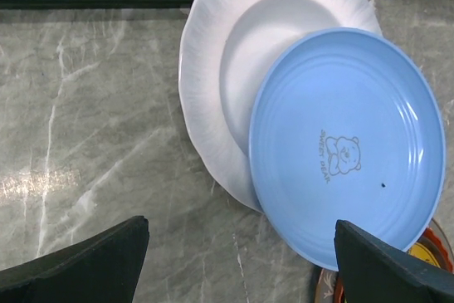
To reach the white plate located at [241, 26], which way would the blue plate located at [348, 134] need to slide across the image, right or left?
left
In the photo, compared with the blue plate located at [348, 134], is the white plate located at [241, 26] down or up?
up
